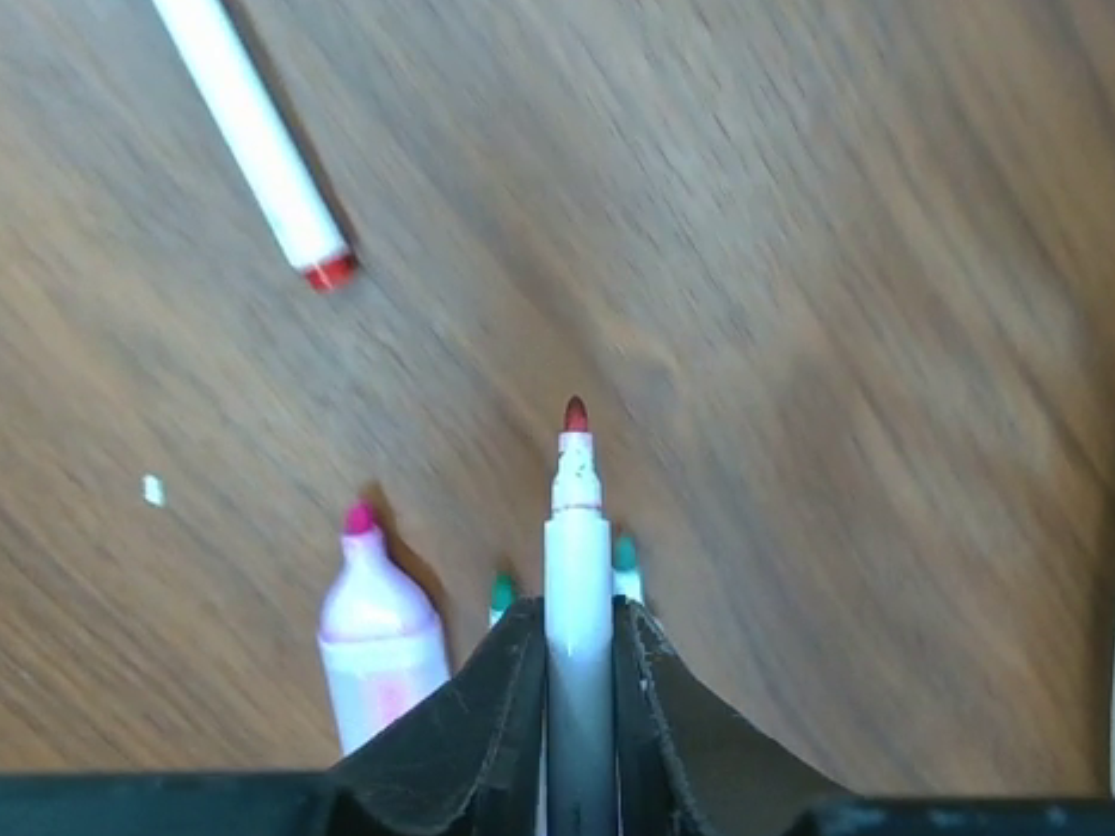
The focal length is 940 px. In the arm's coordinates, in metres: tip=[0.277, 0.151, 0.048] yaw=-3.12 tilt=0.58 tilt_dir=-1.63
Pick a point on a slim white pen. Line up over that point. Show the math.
Slim white pen: pixel (581, 710)
Where the gripper would land: (578, 617)
Offset right in the picture ≈ -0.002 m
Offset up in the picture ≈ 0.002 m
Picture right, in the arm's axes = (cos(yaw), sin(yaw)) = (cos(-3.12), sin(-3.12)) = (-1.000, -0.022)
Picture up, in the arm's axes = (-sin(yaw), cos(yaw)) = (0.022, -1.000)
Move = offset right * picture right + offset up * picture up = -0.002 * (-1.000, -0.022) + 0.002 * (0.022, -1.000) = (0.002, -0.002) m
New position = tip + move = (0.277, 0.151) + (0.002, -0.002) = (0.279, 0.149) m
Length of the move = sqrt(0.002^2 + (-0.002)^2) = 0.003 m
Lined up to begin with (within 0.02 m)? 0.003 < 0.02, so yes
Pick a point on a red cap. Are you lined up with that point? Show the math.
Red cap: pixel (333, 273)
Where the gripper would land: (578, 617)
Offset right in the picture ≈ -0.042 m
Offset up in the picture ≈ 0.052 m
Picture right, in the arm's axes = (cos(yaw), sin(yaw)) = (cos(-3.12), sin(-3.12)) = (-1.000, -0.022)
Picture up, in the arm's axes = (-sin(yaw), cos(yaw)) = (0.022, -1.000)
Move = offset right * picture right + offset up * picture up = -0.042 * (-1.000, -0.022) + 0.052 * (0.022, -1.000) = (0.043, -0.051) m
New position = tip + move = (0.277, 0.151) + (0.043, -0.051) = (0.320, 0.100) m
Length of the move = sqrt(0.043^2 + (-0.051)^2) = 0.067 m
Lined up (within 0.02 m)? 0.067 >= 0.02, so no
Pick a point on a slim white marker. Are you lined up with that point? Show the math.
Slim white marker: pixel (220, 82)
Where the gripper would land: (578, 617)
Offset right in the picture ≈ -0.057 m
Offset up in the picture ≈ 0.082 m
Picture right, in the arm's axes = (cos(yaw), sin(yaw)) = (cos(-3.12), sin(-3.12)) = (-1.000, -0.022)
Picture up, in the arm's axes = (-sin(yaw), cos(yaw)) = (0.022, -1.000)
Move = offset right * picture right + offset up * picture up = -0.057 * (-1.000, -0.022) + 0.082 * (0.022, -1.000) = (0.059, -0.081) m
New position = tip + move = (0.277, 0.151) + (0.059, -0.081) = (0.336, 0.070) m
Length of the move = sqrt(0.059^2 + (-0.081)^2) = 0.100 m
Lined up (within 0.02 m)? 0.100 >= 0.02, so no
